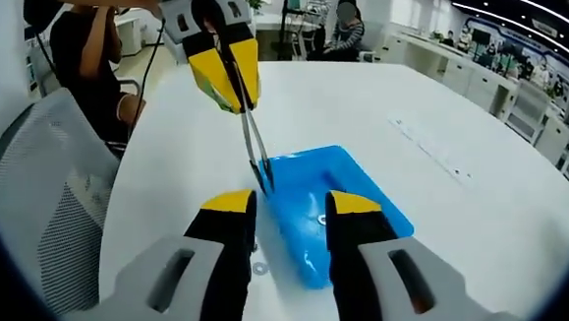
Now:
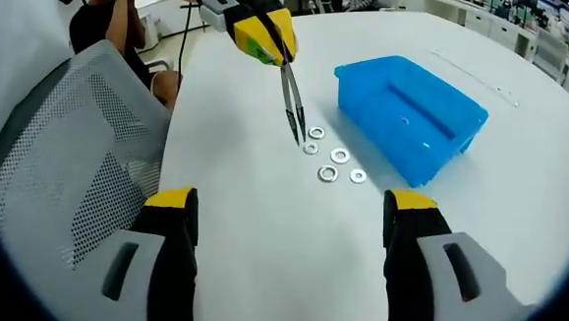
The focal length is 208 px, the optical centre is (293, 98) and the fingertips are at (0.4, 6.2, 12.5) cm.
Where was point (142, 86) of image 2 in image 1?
[93, 133]
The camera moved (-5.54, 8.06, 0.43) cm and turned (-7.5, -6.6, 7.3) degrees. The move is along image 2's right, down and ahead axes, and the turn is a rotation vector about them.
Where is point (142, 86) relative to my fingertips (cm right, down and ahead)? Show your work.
Same point in image 1: (93, 133)
Lens distortion: too large to triangulate
Depth ≈ 24.3 cm
Right of the camera ≈ -21.8 cm
Down from the camera ≈ -1.8 cm
Offset = (right, down, depth) − fingertips = (-21.8, -1.8, 24.3) − (0.4, 6.2, 12.5) = (-22.2, -8.0, 11.8) cm
Between the fingers? no
